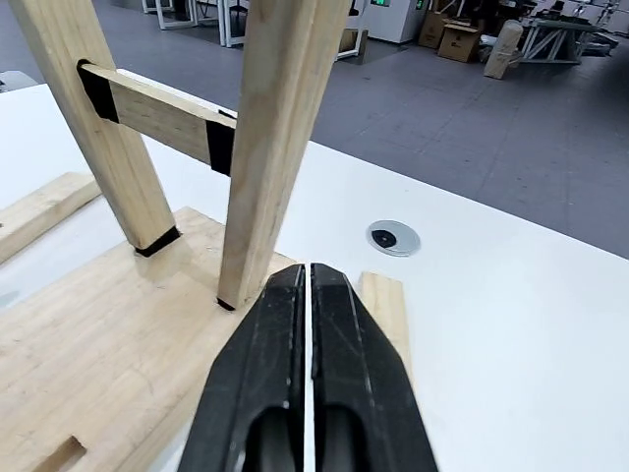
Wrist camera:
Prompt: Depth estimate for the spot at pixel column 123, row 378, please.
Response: Maybe 174 millimetres.

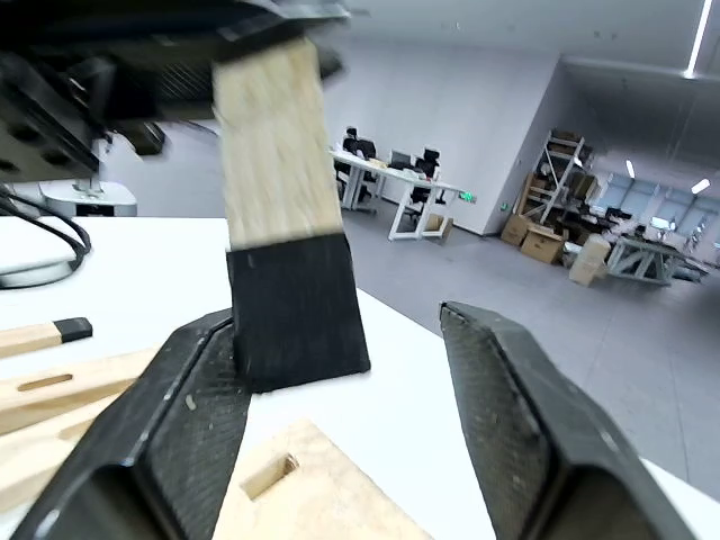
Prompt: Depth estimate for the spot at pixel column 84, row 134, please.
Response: Maybe 103 millimetres.

